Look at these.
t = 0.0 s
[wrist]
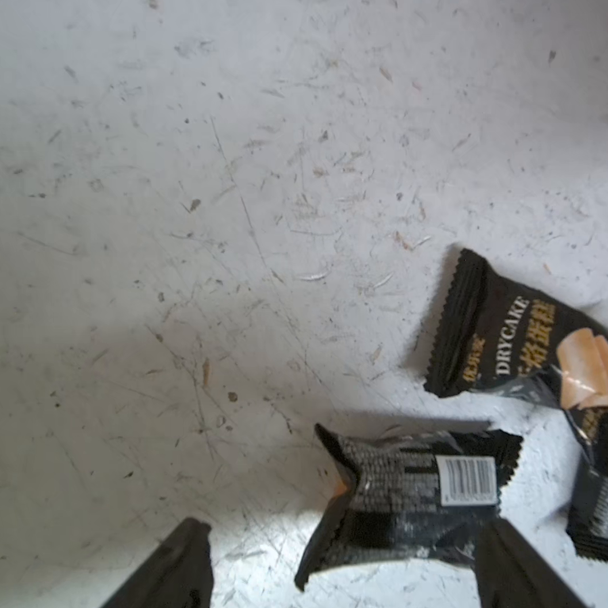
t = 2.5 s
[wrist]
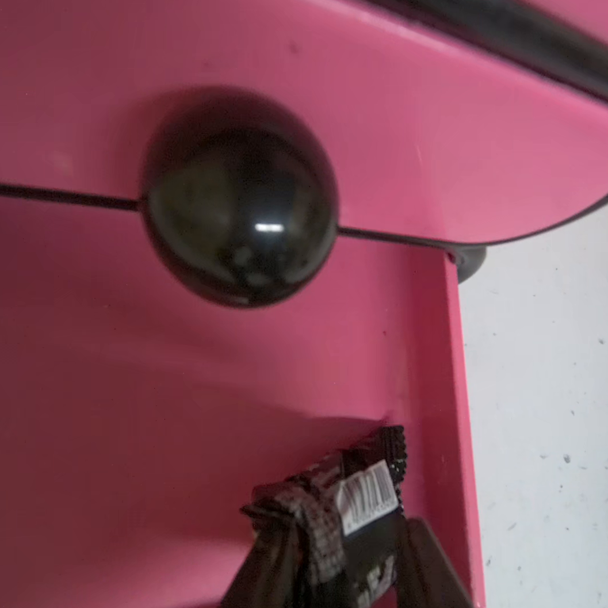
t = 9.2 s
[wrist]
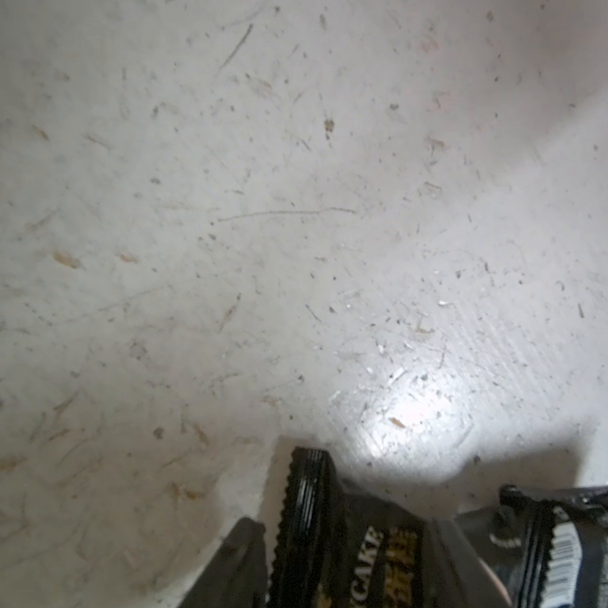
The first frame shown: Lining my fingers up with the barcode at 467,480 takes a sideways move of 0.043 m right.
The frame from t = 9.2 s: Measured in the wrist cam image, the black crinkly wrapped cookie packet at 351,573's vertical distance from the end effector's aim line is 0.011 m down.
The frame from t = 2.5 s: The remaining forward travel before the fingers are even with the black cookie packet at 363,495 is 0.017 m.
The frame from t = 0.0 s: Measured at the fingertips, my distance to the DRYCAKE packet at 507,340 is 0.082 m.
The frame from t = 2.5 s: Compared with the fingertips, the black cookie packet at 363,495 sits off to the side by 0.005 m right.
